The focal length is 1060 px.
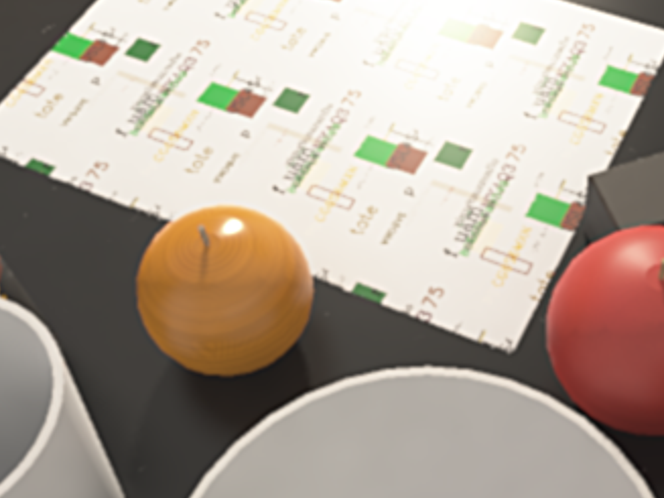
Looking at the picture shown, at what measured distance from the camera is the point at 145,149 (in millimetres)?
541

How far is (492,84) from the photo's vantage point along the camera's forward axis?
1.757 ft

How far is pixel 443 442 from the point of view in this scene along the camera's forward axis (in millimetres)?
401

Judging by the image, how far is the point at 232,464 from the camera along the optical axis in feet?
1.261

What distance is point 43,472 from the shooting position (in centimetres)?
33.6

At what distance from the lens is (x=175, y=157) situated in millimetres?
535

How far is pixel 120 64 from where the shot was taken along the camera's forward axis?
1.898ft

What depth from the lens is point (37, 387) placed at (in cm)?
39.7
